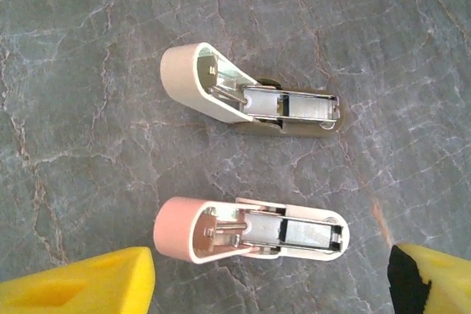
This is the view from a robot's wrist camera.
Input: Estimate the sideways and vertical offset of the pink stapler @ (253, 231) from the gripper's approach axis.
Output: 0.8 centimeters left / 4.0 centimeters down
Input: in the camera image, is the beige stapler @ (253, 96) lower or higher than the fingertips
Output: higher
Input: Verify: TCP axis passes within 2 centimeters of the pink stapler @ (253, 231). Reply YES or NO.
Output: NO
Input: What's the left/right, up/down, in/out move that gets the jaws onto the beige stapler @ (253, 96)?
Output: 0.9 centimeters left / 1.6 centimeters up / 9.6 centimeters forward
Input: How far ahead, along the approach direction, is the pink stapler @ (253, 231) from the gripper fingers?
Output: 5.8 centimeters
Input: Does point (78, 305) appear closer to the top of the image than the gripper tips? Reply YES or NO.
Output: NO
